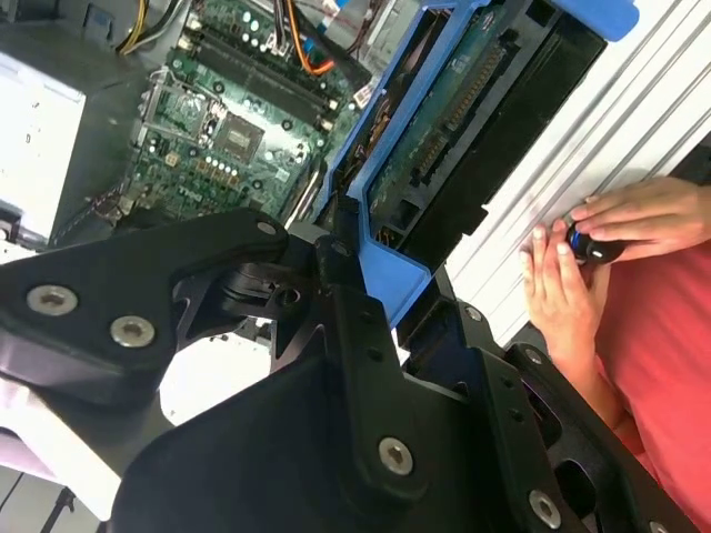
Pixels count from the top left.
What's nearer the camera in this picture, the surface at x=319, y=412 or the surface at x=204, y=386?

the surface at x=319, y=412

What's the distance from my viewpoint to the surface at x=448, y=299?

137 mm

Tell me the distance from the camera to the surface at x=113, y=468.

61 mm

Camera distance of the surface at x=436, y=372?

121 mm

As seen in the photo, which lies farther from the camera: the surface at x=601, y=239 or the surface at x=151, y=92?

the surface at x=601, y=239

